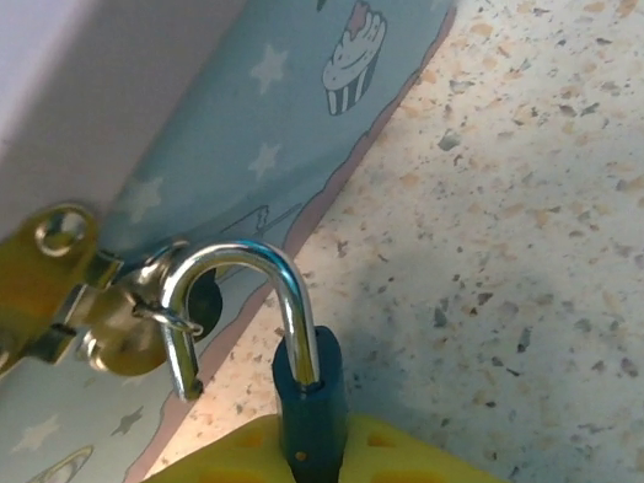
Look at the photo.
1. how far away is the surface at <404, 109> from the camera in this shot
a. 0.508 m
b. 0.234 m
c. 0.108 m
c.
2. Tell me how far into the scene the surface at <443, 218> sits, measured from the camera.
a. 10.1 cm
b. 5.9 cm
a.
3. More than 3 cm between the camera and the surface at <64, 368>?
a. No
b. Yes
b.
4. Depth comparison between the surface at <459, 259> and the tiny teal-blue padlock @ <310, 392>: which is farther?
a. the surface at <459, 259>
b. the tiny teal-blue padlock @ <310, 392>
a.
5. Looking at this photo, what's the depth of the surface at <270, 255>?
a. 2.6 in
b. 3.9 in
a.
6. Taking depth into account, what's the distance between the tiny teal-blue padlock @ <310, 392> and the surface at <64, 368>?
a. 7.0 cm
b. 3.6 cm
b.
